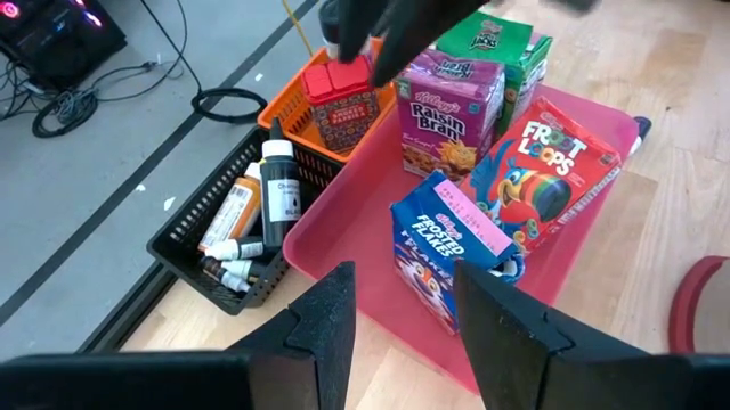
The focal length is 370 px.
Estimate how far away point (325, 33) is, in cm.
34.5
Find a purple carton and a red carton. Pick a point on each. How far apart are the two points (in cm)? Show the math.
Purple carton: pixel (449, 87), depth ≈ 26.1 cm
Red carton: pixel (549, 166), depth ≈ 26.5 cm
Gap in the image plane ≈ 9.2 cm
Depth gap = 26.5 − 26.1 = 0.4 cm
Total distance = √(gap in the image plane² + depth gap²) = √(9.2² + 0.4²) = 9.2 cm
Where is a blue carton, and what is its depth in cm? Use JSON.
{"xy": [445, 231], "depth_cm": 21.3}
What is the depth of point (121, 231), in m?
1.385
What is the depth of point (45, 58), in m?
1.756
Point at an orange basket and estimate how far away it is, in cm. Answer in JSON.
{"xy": [288, 107], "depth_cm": 38.4}
